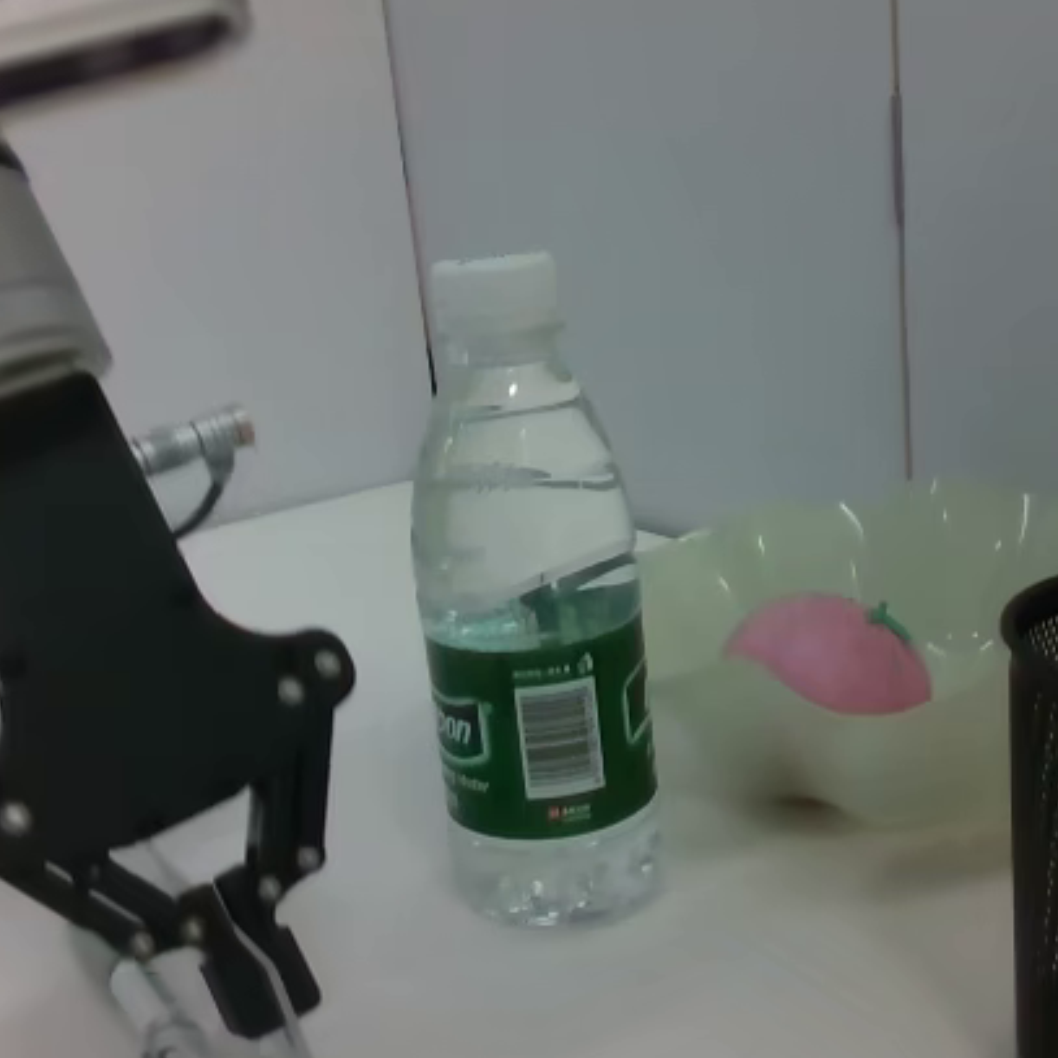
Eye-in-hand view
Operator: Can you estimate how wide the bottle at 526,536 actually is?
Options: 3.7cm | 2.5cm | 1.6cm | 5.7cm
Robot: 5.7cm
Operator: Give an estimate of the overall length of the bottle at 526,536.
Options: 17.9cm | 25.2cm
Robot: 17.9cm
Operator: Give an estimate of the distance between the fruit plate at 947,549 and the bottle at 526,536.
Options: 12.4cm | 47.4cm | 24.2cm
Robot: 24.2cm
